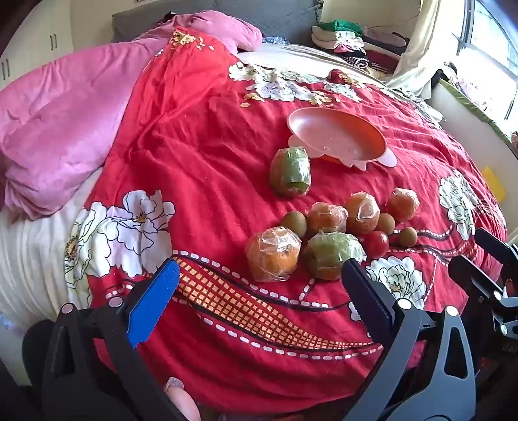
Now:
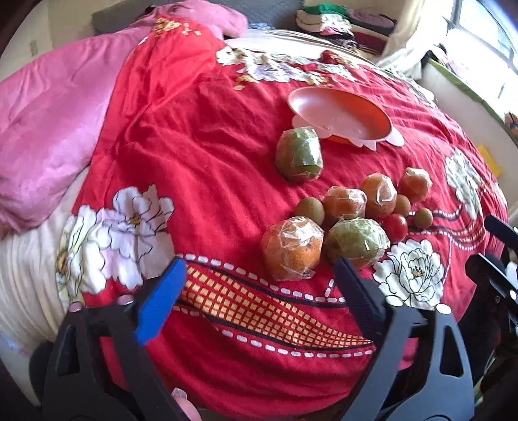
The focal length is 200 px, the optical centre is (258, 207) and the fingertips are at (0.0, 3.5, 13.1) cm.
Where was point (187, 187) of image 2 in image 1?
[188, 195]
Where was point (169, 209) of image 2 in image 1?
[170, 211]
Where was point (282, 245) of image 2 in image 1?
[261, 249]
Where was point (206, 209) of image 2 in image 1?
[202, 215]
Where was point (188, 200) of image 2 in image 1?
[188, 206]
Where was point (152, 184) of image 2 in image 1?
[158, 189]
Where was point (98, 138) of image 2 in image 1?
[113, 142]
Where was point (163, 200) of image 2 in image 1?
[166, 203]
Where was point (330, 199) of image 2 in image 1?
[313, 214]
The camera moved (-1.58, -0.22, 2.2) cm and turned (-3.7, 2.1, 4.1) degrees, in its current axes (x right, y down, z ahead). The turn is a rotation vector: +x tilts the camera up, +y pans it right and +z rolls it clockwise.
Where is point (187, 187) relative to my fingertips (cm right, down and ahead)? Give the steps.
In image 1: (188, 195)
Lens distortion: small
Corrected for the turn = (188, 195) rotated by (3.7, -2.1, -4.1) degrees = (178, 187)
Shift in x = 178 - 187 = -9 px, too small to triangulate
Estimated depth ≈ 15.3 cm
Right of the camera ≈ -5.7 cm
Down from the camera ≈ -1.6 cm
Offset = (right, down, depth) - fingertips = (-5.7, -1.6, 15.3) - (0.0, 3.5, 13.1) = (-5.7, -5.1, 2.2) cm
Between the fingers? no
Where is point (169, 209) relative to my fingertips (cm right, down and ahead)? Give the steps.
In image 1: (170, 211)
Lens distortion: small
Corrected for the turn = (170, 211) rotated by (3.7, -2.1, -4.1) degrees = (161, 205)
Shift in x = 161 - 169 = -8 px, too small to triangulate
Estimated depth ≈ 13.9 cm
Right of the camera ≈ -6.7 cm
Down from the camera ≈ 0.1 cm
Offset = (right, down, depth) - fingertips = (-6.7, 0.1, 13.9) - (0.0, 3.5, 13.1) = (-6.7, -3.4, 0.8) cm
Between the fingers? no
